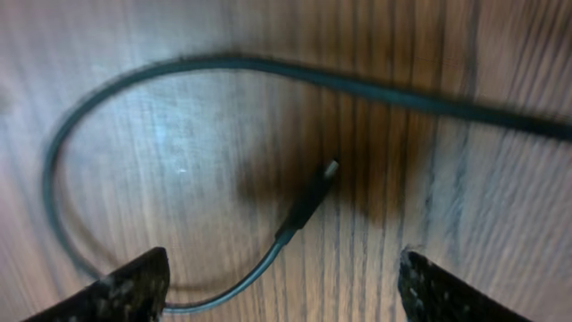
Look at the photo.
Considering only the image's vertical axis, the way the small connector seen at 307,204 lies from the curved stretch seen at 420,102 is down.
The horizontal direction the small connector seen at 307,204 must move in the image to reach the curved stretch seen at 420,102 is right.
